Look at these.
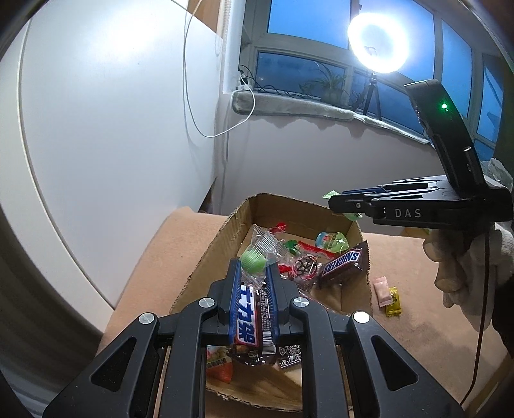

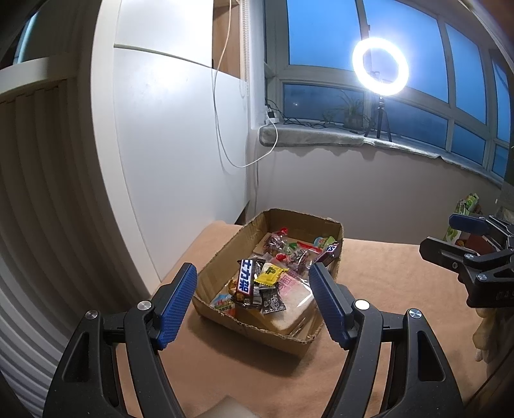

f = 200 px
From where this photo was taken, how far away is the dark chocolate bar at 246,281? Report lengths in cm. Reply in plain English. 24.8 cm, roughly.
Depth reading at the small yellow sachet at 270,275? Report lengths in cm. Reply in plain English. 24.9 cm.
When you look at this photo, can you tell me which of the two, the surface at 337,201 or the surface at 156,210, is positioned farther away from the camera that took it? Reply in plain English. The surface at 337,201 is the more distant one.
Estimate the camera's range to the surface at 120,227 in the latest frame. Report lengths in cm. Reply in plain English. Roughly 22.3 cm from the viewpoint.
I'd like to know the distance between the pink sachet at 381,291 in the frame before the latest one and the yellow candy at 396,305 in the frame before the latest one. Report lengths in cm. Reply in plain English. That's roughly 3.3 cm.
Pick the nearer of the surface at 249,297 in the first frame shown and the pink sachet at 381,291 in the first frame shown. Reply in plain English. It's the surface at 249,297 in the first frame shown.
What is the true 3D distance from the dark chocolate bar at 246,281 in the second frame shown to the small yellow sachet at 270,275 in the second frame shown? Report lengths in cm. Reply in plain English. About 3.2 cm, straight-line.
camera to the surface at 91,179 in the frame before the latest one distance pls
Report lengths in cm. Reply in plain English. Roughly 15.0 cm from the viewpoint.
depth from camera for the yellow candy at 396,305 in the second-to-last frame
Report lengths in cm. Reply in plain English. It's 20.5 cm away.
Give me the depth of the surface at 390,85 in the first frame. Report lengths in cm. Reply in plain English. About 100.4 cm from the camera.
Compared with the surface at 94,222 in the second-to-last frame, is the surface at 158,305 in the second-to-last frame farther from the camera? yes
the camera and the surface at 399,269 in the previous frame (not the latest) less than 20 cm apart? no
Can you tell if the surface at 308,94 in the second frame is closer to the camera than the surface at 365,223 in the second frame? no
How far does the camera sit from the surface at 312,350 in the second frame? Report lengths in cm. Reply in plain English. Depth: 20.4 cm.
